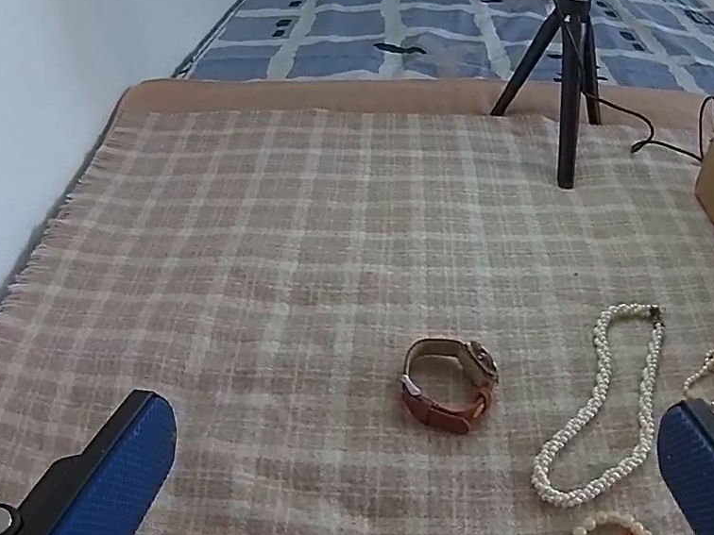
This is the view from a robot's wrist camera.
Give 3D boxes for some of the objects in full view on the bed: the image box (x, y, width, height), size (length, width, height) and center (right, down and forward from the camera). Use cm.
1. brown leather watch: [400, 338, 98, 96], [5.9, 5.4, 1.8], [5.5, 7.2, 34.5] cm

